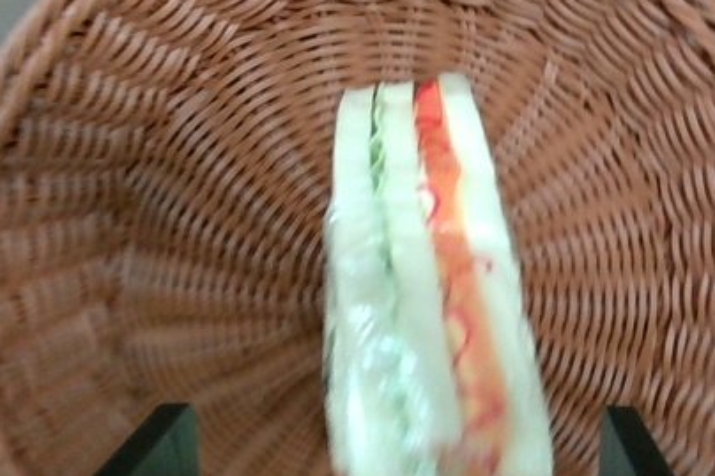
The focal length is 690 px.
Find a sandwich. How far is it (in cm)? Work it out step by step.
Position in the image: (430, 314)
Endpoints: (324, 338), (523, 306)
Apparent span = √((523 - 324)² + (338 - 306)²) = 202 px
Real span ≈ 5.6 cm
Distance from the camera = focal length · real span / apparent span = 690 · 5.6 / 202 = 19.1 cm
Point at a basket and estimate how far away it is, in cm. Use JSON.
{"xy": [131, 117], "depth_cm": 24.8}
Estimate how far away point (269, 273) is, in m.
0.267
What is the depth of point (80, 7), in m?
0.211
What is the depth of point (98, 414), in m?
0.253
